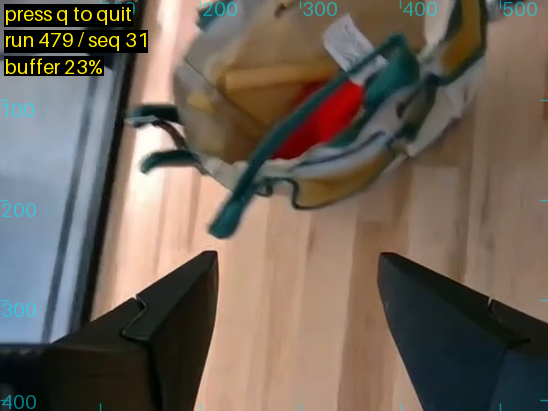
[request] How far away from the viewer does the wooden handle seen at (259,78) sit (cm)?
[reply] 26.0
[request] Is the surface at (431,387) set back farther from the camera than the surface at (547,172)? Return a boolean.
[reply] false
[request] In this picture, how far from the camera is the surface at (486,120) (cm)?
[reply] 30.1
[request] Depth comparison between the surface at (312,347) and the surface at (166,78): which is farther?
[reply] surface at (166,78)
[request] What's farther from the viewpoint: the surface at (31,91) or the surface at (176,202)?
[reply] surface at (31,91)
